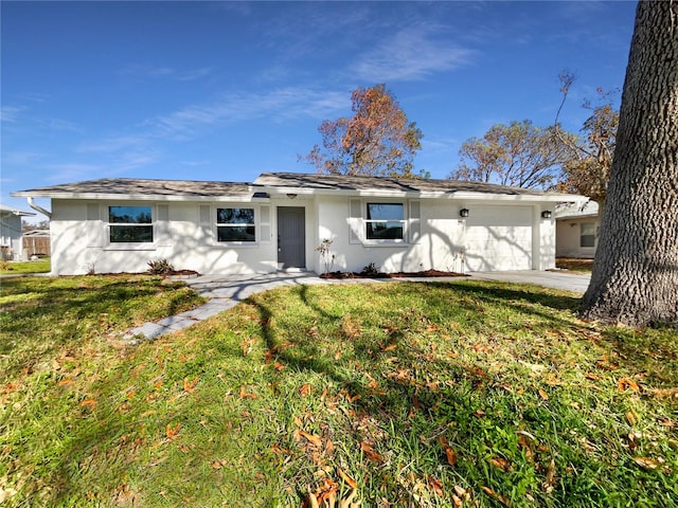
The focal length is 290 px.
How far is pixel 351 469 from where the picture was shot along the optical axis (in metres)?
1.88

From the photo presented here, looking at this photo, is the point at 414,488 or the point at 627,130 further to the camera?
the point at 627,130

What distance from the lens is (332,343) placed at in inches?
137

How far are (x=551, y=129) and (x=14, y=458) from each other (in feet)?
76.7

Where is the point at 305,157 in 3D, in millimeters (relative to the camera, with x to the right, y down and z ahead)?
(-2427, -7049, 21234)

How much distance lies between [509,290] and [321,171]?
16761 mm

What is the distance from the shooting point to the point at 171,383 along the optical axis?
272cm

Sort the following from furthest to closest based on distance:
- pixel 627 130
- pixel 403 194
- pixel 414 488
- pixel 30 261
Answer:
pixel 30 261 > pixel 403 194 > pixel 627 130 > pixel 414 488

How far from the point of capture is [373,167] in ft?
67.1

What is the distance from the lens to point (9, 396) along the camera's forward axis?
2.51 meters

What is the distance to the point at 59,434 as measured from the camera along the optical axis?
2.18m

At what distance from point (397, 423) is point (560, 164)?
2429 cm

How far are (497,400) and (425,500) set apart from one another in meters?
1.07

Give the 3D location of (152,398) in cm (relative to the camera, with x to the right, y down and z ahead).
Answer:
(-162, 125, 253)

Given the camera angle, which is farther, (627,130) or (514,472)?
(627,130)

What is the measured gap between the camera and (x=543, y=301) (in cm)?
510

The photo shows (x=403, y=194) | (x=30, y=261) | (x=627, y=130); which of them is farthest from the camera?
(x=30, y=261)

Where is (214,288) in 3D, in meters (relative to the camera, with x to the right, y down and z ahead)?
(-2.93, 0.81, 6.87)

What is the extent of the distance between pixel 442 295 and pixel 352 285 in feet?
6.88

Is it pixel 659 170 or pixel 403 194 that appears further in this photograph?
pixel 403 194

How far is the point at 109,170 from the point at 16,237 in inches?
503

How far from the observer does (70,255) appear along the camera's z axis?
28.8 ft

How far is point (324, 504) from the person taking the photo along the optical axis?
5.49 ft
